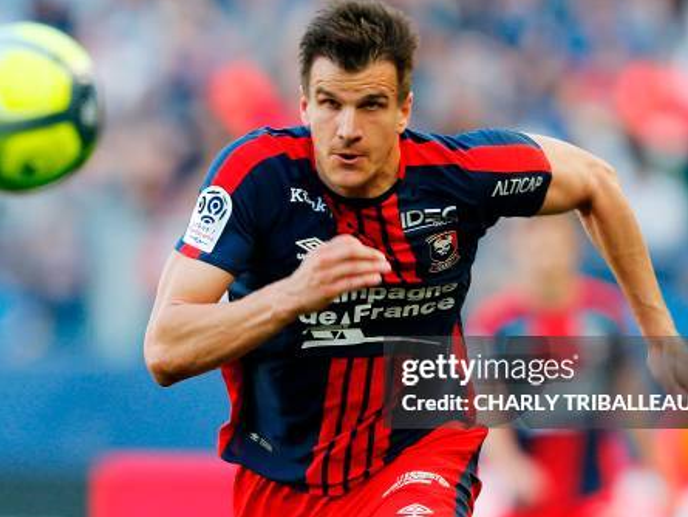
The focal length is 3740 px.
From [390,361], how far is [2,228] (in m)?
12.6

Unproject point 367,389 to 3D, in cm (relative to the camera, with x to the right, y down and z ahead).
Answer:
(8, 44, 1248)

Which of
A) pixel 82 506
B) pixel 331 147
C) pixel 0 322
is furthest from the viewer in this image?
pixel 0 322

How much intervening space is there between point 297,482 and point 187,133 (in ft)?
45.1

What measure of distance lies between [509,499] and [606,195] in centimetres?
583

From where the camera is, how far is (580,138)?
2632 cm

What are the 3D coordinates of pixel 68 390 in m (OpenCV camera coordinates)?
(-1.55, 0.74, 21.06)

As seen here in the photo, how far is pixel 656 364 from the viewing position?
12.9 metres

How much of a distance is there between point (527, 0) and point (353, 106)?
16.7 meters

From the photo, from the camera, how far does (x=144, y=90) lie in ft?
88.6

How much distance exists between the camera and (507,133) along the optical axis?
42.6ft

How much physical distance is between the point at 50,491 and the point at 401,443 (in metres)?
7.65

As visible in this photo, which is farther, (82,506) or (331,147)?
(82,506)

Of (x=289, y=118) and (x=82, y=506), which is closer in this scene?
(x=82, y=506)

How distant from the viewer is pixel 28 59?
49.9ft

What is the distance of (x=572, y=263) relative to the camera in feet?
62.1

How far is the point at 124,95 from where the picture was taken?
88.5 ft

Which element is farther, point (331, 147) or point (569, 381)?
point (569, 381)

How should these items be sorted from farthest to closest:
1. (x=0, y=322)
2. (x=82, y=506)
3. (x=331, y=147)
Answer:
(x=0, y=322) → (x=82, y=506) → (x=331, y=147)

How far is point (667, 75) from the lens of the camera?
26.9 metres

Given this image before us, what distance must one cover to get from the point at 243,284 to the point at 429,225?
2.13 feet

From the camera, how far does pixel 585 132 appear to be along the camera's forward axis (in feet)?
86.5

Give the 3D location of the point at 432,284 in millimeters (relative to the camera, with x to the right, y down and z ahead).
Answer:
(297, 86, 12629)
